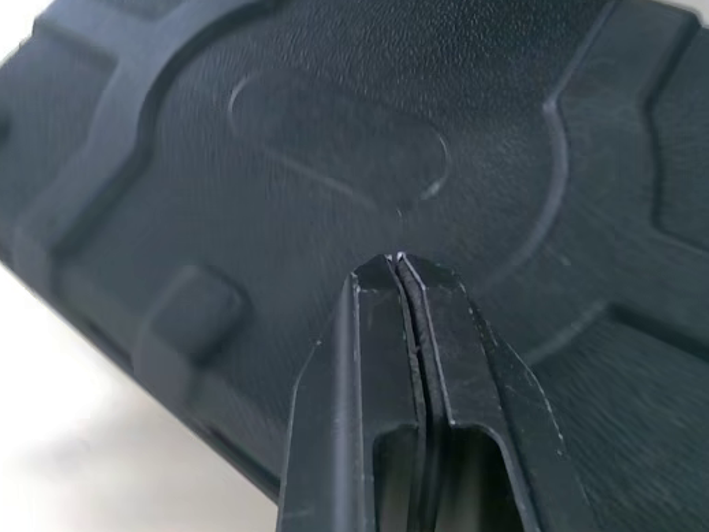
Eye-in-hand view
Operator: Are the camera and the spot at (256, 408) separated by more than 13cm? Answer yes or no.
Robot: No.
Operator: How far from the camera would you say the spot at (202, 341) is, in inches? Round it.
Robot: Around 4in.
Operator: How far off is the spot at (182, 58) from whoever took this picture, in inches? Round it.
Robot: It's about 6in away.
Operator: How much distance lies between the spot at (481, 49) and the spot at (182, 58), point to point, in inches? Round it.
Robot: Somewhere around 3in.
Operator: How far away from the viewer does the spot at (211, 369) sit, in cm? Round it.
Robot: About 11cm from the camera.
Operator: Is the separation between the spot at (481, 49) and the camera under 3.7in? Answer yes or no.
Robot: No.
